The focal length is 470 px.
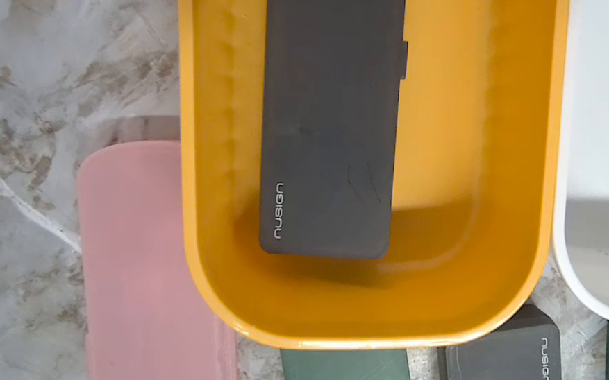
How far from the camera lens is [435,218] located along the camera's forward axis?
0.266m

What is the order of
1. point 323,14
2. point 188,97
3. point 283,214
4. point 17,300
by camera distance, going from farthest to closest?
point 17,300 → point 283,214 → point 323,14 → point 188,97

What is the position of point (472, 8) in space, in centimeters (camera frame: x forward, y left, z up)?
(24.3, -9.4, 9.4)

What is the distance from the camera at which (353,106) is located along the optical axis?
22.9 centimetres

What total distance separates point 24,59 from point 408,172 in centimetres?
21.1

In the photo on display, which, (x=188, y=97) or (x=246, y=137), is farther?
(x=246, y=137)

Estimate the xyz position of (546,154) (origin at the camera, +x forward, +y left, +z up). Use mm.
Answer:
(195, -109, 14)

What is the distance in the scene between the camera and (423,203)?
265 mm

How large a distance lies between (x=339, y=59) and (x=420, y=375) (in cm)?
18.6

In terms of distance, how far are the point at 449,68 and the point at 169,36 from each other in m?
0.153

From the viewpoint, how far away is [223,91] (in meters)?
0.237

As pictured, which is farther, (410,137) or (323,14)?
(410,137)

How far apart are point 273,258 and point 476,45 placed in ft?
0.513

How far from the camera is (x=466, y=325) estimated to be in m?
0.212

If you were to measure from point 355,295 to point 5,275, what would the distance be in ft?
0.629

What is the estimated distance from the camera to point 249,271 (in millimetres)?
245

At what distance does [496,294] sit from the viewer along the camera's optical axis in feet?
0.715

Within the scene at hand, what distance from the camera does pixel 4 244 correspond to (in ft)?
0.937

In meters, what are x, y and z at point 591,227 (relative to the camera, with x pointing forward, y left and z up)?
(0.260, -0.174, -0.022)

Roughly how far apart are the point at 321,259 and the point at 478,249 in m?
0.088

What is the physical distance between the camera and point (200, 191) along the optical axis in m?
0.212

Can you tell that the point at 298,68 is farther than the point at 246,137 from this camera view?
No

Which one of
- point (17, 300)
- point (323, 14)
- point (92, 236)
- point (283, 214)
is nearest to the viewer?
point (323, 14)
